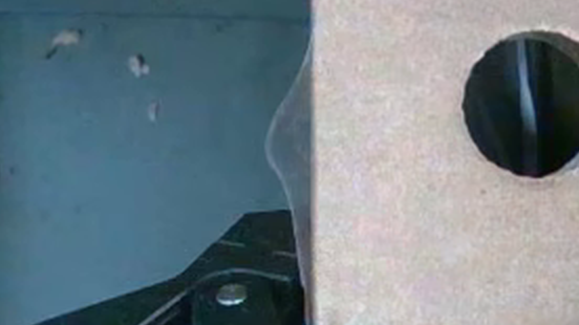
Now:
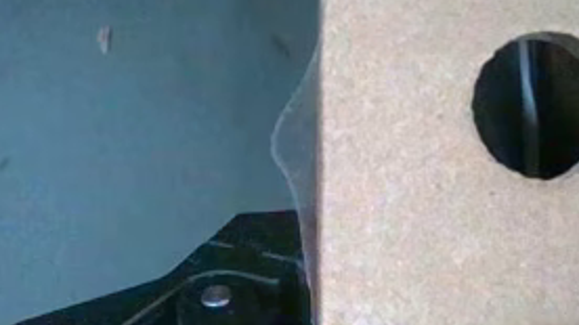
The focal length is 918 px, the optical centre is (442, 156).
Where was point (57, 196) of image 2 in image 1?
[118, 232]
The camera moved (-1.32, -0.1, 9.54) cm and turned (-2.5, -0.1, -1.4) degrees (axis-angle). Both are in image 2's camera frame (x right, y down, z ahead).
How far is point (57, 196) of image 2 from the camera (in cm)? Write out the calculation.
Match in image 1: (118, 232)
Lens distortion: small
With the camera's turn undone = (118, 232) rotated by (2.5, 0.1, 1.4) degrees = (119, 184)
Parallax in x = 119 - 57 = 62 px
Pixels from centre = 119 - 442 = -323 px
Depth = (focal length * move right - pixels from centre * move ahead) / parallax = (918 * (-1.32) - (-323) * 9.54) / 62 = (-1211.76 - (-3081.42)) / 62 = 1869.66 / 62 = 30.2 cm
